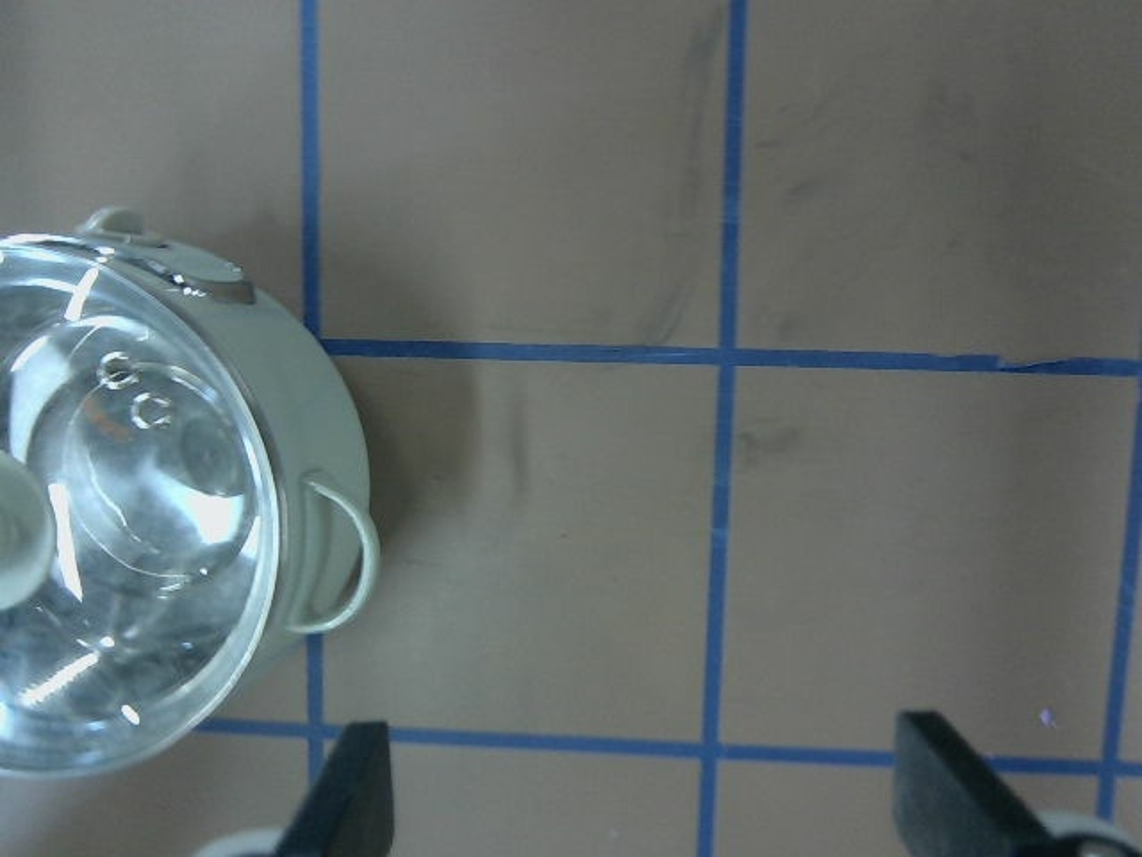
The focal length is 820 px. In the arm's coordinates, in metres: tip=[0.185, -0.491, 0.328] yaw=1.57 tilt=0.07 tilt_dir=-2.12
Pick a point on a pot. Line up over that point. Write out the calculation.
Pot: pixel (188, 531)
Spot straight below the gripper: (631, 495)
Offset right in the picture ≈ -0.235 m
Offset up in the picture ≈ -0.008 m
Picture right, in the arm's axes = (cos(yaw), sin(yaw)) = (cos(1.57), sin(1.57)) = (0.001, 1.000)
Picture up, in the arm's axes = (-sin(yaw), cos(yaw)) = (-1.000, 0.001)
Move = offset right × picture right + offset up × picture up = -0.235 × (0.001, 1.000) + (-0.008) × (-1.000, 0.001) = (0.008, -0.235) m
Goal = tip + move = (0.185, -0.491) + (0.008, -0.235) = (0.193, -0.726) m
Distance to move = √(0.008² + (-0.235)²) = 0.235 m
Lined up to begin with (within 0.02 m)? 0.235 ≥ 0.02, so no
